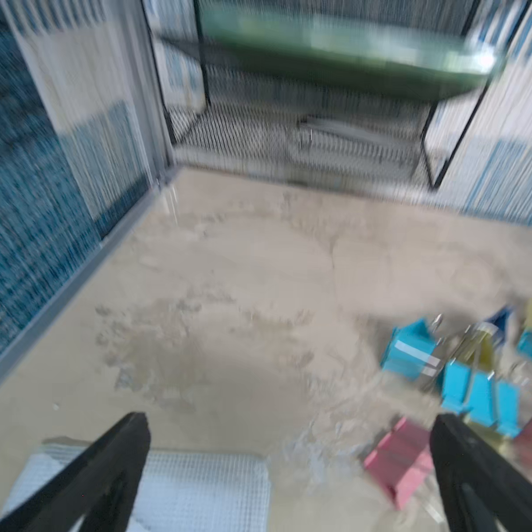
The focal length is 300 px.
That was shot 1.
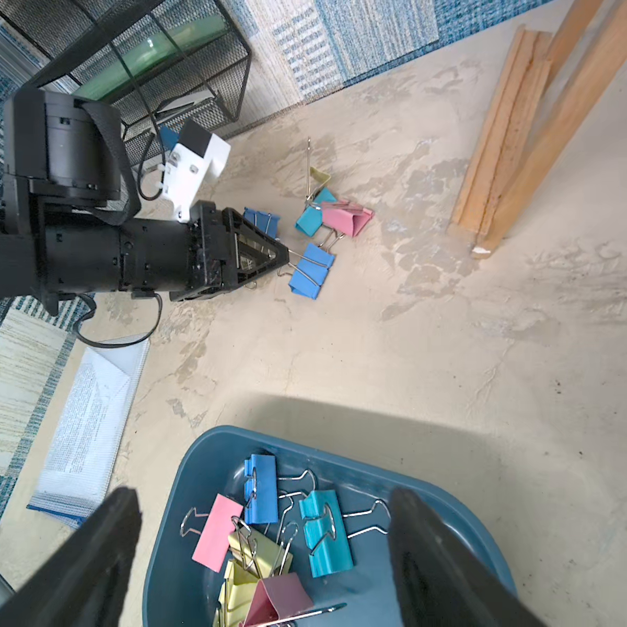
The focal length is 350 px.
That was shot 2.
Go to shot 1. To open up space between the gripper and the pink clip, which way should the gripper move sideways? left
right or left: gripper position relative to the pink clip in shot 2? right
